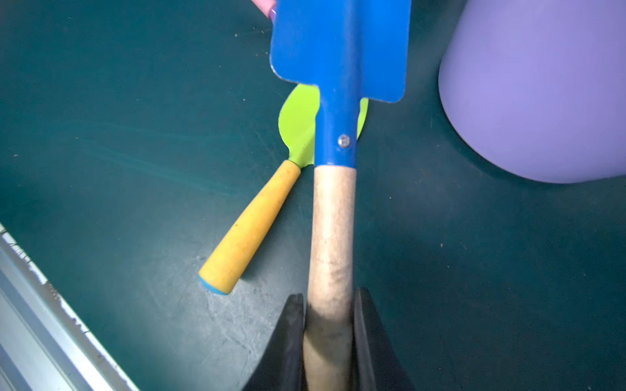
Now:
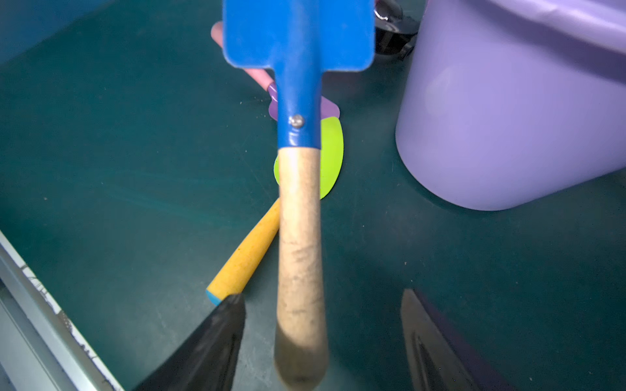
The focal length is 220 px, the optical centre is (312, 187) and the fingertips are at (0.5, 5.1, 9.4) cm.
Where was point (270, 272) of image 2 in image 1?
[275, 249]
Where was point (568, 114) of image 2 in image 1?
out of view
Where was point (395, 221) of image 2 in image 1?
[431, 193]
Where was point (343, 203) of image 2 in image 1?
[365, 168]
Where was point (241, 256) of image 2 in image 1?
[238, 234]
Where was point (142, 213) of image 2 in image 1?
[125, 174]
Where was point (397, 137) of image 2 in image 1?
[440, 86]
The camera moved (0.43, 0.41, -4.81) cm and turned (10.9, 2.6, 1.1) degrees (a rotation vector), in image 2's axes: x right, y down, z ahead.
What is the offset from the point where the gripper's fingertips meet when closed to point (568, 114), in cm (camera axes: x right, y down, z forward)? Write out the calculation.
In image 1: out of view, so can't triangulate
Estimated depth: about 11.4 cm
Right of the camera: about 13.4 cm
Down from the camera: about -3.5 cm
Offset = (right, down, depth) - fingertips = (13.4, -3.5, 11.4) - (0.5, 5.1, 9.4) = (12.9, -8.6, 2.0) cm
If I closed now, would that point be between the fingertips? no
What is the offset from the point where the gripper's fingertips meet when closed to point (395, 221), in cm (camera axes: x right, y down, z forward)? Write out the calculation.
In image 1: (431, 193)
Lens distortion: small
Without the rotation = (431, 193) rotated by (-10.9, -2.6, -1.1) degrees = (421, 233)
Disparity in x = 421 - 395 = 26 px
Pixels from centre = 421 - 312 = 109 px
Depth = (focal length * move right - pixels from centre * move ahead) / disparity = (220 * 0.43 - 109 * (-4.81)) / 26 = (94.6 - (-524.29)) / 26 = 618.89 / 26 = 23.8 cm
Right of the camera: about 9.0 cm
Down from the camera: about 3.5 cm
Offset = (right, down, depth) - fingertips = (9.0, 3.5, 23.8) - (0.5, 5.1, 9.4) = (8.5, -1.6, 14.4) cm
If I closed now, would that point be between the fingertips? no
